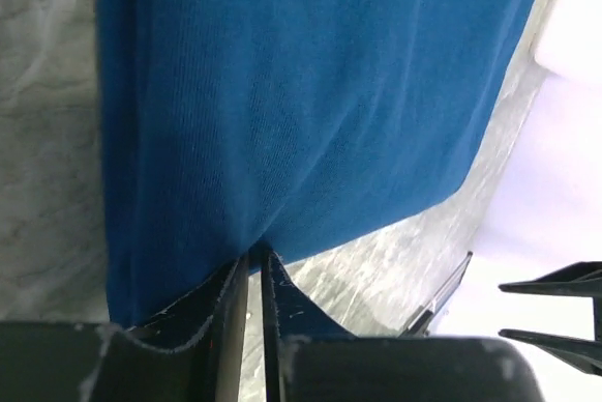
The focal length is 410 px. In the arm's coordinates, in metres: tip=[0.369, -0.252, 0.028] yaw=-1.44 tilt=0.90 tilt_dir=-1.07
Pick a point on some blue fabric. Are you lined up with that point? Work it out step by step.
Blue fabric: at (295, 104)
Going straight down, the gripper lands at: (253, 258)
Offset right in the image ≈ 0.013 m
Offset up in the image ≈ 0.057 m
Image right, in the arm's axes = (cos(yaw), sin(yaw)) = (cos(-1.44), sin(-1.44)) = (0.130, -0.991)
Image up, in the arm's axes = (-sin(yaw), cos(yaw)) = (0.991, 0.130)
Move = offset right * image right + offset up * image up = 0.013 * (0.130, -0.991) + 0.057 * (0.991, 0.130) = (0.058, -0.005) m
Target = tip + move = (0.369, -0.252) + (0.058, -0.005) = (0.427, -0.257) m
Distance to move = sqrt(0.058^2 + (-0.005)^2) = 0.058 m
Lined up (within 0.02 m)? 0.058 >= 0.02, so no
